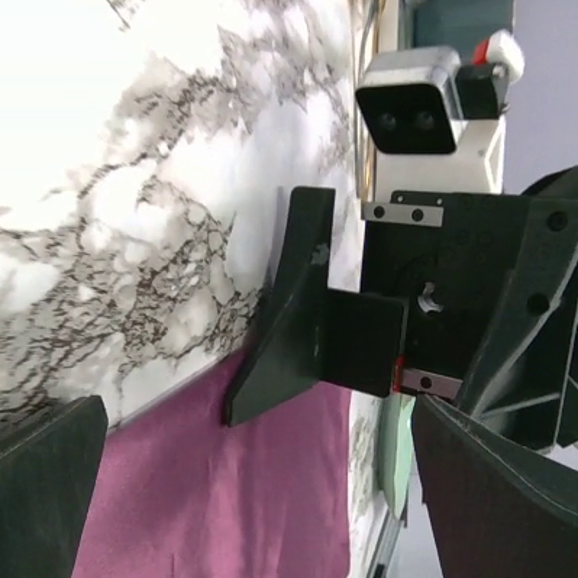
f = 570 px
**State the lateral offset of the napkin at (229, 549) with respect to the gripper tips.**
1.5 centimeters to the left

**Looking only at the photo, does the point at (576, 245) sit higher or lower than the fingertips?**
higher

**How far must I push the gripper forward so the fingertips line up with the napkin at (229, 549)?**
roughly 0.9 centimeters

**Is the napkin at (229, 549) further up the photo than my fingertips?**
no

